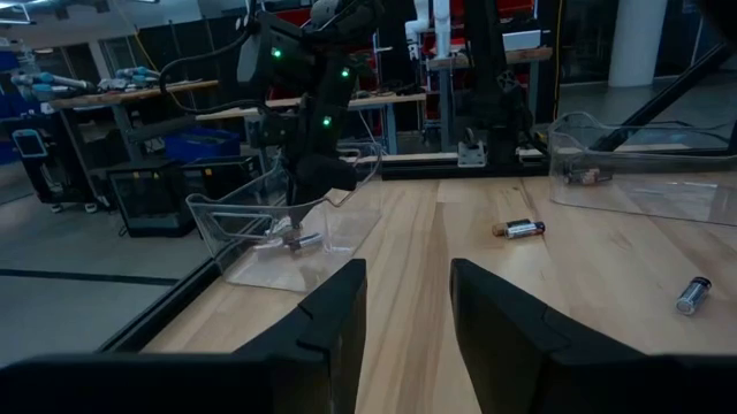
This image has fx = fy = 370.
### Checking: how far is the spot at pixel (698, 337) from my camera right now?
around 29.2 cm

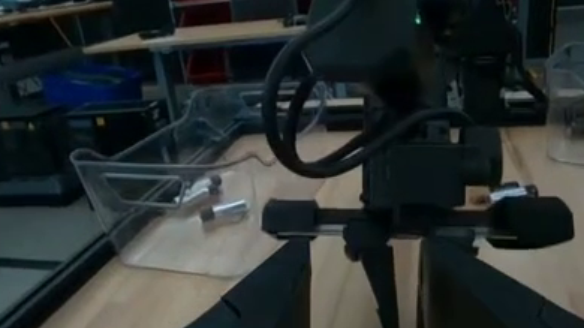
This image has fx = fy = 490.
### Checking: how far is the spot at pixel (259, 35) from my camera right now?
around 286.5 cm

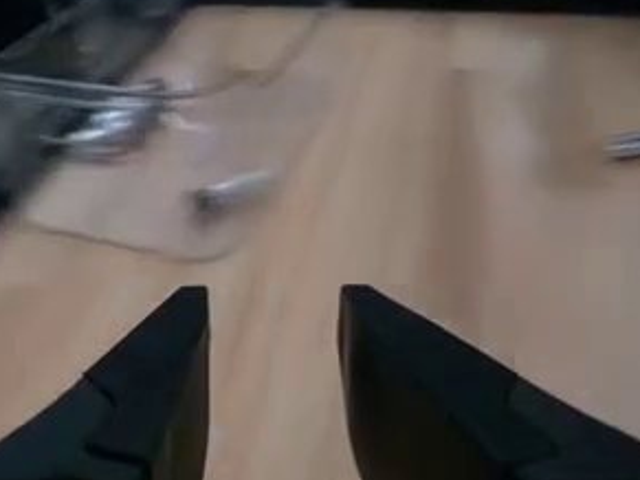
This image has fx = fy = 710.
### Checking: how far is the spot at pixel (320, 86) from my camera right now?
around 53.7 cm

